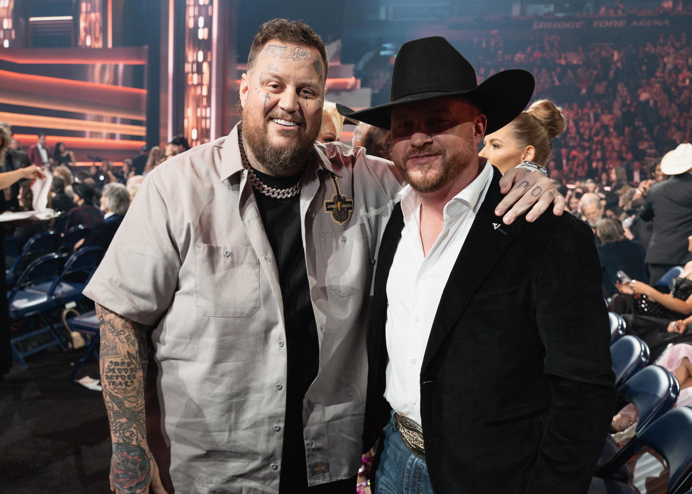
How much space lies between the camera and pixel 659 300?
4086mm

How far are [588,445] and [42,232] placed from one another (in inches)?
233

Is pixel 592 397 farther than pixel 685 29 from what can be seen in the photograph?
No

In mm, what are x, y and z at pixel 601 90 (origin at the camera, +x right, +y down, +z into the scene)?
(8423, -5168, 16875)

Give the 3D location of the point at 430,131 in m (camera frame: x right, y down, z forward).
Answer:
(0.25, -0.34, 1.51)

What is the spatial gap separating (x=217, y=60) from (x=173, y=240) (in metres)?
15.4

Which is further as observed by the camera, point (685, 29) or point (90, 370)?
point (685, 29)

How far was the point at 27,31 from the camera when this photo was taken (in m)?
13.1

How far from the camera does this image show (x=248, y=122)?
160 cm

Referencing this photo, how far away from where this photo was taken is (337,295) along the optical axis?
1.64 meters

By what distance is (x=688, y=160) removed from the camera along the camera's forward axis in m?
5.61

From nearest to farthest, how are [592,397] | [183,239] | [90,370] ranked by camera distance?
1. [592,397]
2. [183,239]
3. [90,370]

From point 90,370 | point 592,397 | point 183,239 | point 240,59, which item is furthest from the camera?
point 240,59

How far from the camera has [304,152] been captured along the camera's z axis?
5.28ft

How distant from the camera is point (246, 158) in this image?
1.66 meters

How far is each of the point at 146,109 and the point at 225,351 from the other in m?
15.6

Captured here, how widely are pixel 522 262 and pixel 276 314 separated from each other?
0.71 m

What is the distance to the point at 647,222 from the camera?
7297 mm

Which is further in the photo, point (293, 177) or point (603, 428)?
point (293, 177)

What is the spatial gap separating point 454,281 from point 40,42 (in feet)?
50.8

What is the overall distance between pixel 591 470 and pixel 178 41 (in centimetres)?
1657

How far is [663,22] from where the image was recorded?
16156 mm

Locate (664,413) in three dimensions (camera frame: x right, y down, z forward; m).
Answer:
(1.37, 0.72, 2.20)
